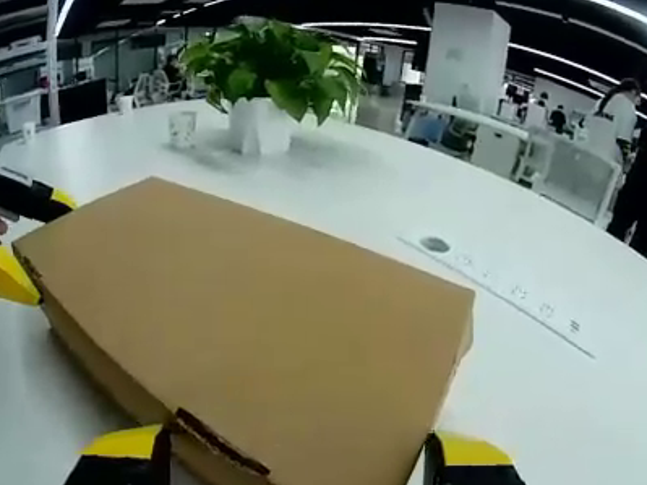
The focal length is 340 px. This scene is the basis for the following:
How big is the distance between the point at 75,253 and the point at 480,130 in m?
3.261

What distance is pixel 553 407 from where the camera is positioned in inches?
8.61

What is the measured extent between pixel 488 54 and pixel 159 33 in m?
6.021

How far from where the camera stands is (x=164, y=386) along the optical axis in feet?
0.358

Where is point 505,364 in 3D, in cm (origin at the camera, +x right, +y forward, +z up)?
(16.5, 26.2, -10.4)

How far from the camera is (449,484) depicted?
69mm

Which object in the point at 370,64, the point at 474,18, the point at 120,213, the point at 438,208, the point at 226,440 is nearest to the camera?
the point at 226,440

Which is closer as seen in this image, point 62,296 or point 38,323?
point 62,296

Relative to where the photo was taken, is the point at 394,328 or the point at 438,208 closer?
the point at 394,328

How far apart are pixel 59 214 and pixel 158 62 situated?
7.074 metres

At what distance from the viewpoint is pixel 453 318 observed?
0.514 feet

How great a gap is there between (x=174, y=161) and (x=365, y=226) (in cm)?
43.4

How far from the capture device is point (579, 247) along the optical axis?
1.767 ft

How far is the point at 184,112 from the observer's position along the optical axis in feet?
2.419

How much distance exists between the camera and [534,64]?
5006 mm

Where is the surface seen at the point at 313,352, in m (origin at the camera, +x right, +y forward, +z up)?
(-0.003, 0.131, -0.044)

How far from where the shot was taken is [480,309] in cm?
33.1

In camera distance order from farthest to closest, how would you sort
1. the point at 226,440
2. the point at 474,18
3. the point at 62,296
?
the point at 474,18 → the point at 62,296 → the point at 226,440

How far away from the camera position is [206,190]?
1.690 feet

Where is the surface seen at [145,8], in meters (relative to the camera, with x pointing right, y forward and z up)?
(-3.289, 4.859, 4.689)

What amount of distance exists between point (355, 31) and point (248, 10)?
212.5 cm

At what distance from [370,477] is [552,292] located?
1.345 ft

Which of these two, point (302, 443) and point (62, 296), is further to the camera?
point (62, 296)
